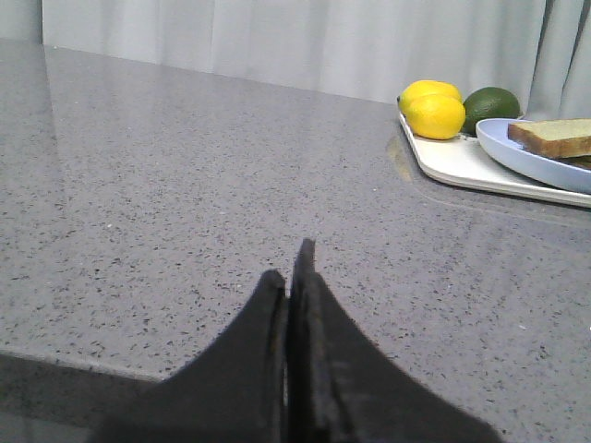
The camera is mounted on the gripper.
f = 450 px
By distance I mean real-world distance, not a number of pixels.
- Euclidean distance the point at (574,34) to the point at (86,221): 74.2 cm.
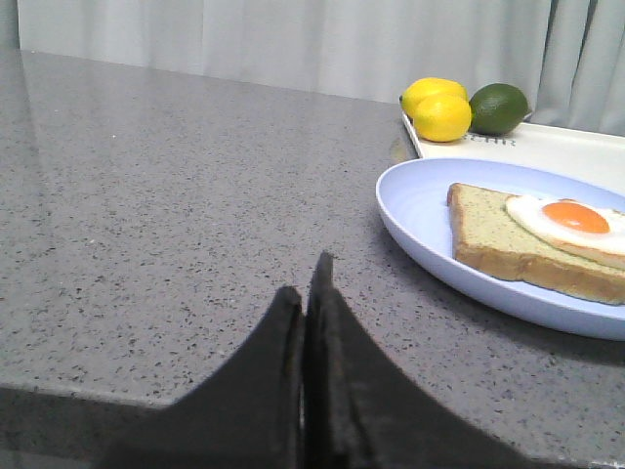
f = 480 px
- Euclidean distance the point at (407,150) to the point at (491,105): 14.7 cm.
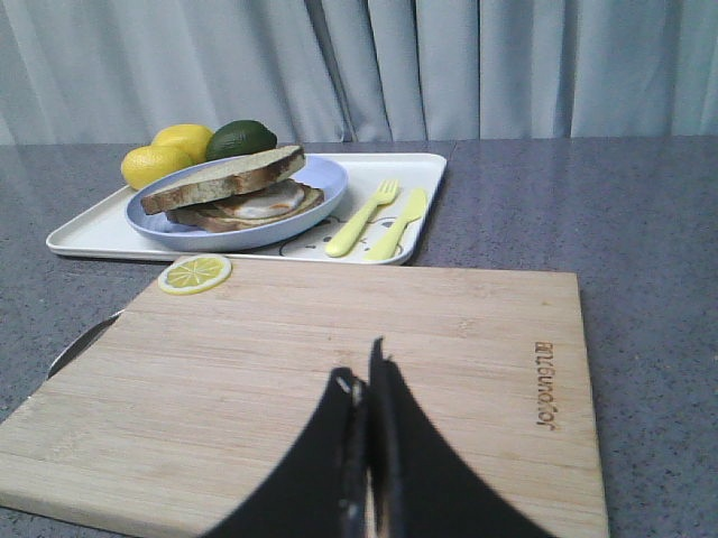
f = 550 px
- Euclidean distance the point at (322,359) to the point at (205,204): 24.4 cm.
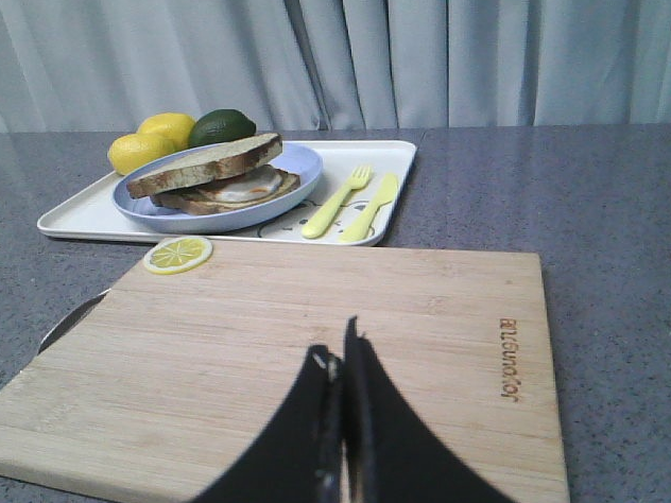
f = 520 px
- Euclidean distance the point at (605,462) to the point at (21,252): 55.8 cm.
